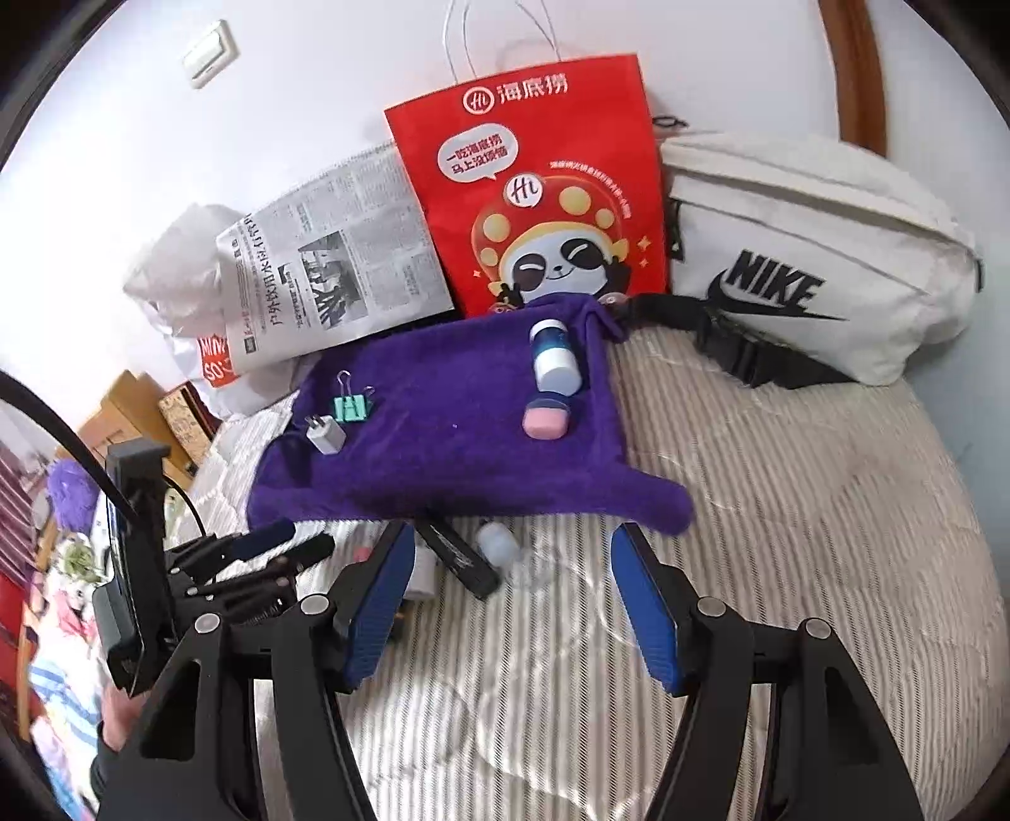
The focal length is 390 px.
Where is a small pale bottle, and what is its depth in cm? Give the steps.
Position in the image: (499, 547)
Edge pixels: (480, 527), (514, 561)
Apparent span = √((514 − 480)² + (561 − 527)²) = 48 px
Real span ≈ 3.2 cm
Distance = focal length × real span / apparent span = 390 × 3.2 / 48 = 26.0 cm
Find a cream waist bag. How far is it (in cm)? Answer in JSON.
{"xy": [808, 253], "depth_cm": 22.4}
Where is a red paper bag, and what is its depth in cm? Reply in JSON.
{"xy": [537, 190], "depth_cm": 30.7}
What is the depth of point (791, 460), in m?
0.237
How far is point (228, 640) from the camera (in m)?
0.055
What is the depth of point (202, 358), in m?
0.389
